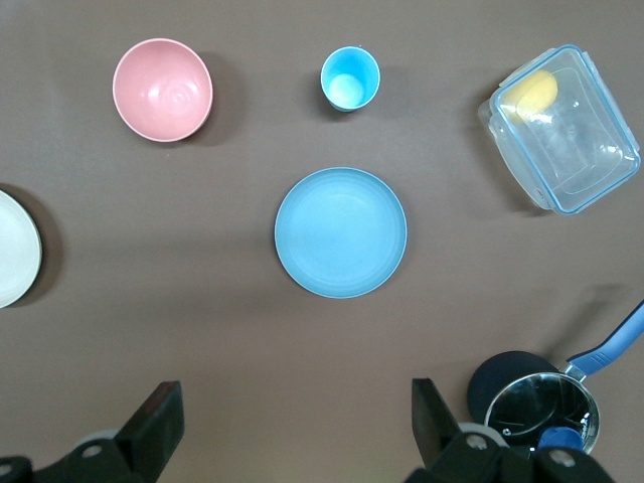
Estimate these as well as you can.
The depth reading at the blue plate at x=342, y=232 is 59.9 centimetres.
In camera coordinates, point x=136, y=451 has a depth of 11.4 centimetres.
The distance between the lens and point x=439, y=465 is 9.4 centimetres.
